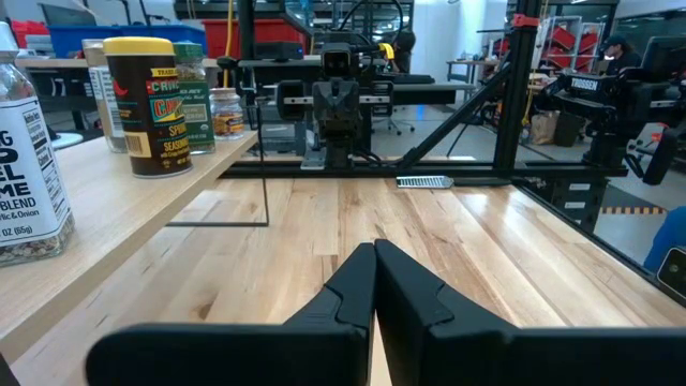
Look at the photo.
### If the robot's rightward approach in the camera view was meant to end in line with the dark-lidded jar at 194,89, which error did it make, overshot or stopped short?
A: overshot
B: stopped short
A: overshot

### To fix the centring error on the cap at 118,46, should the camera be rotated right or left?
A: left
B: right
A: left

